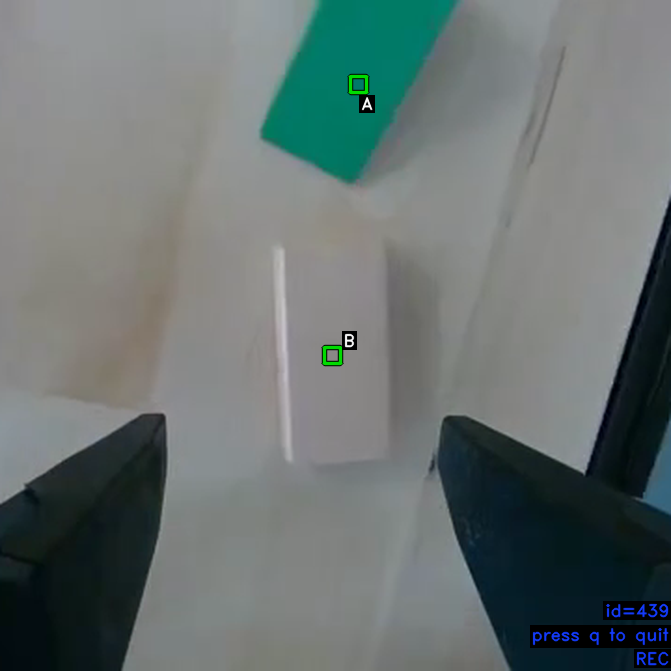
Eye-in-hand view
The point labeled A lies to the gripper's right.
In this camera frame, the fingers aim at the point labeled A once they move up.
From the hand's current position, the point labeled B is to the right.
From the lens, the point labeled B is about 19.0 centimeters away.
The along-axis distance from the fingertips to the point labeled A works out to 8.1 centimeters.
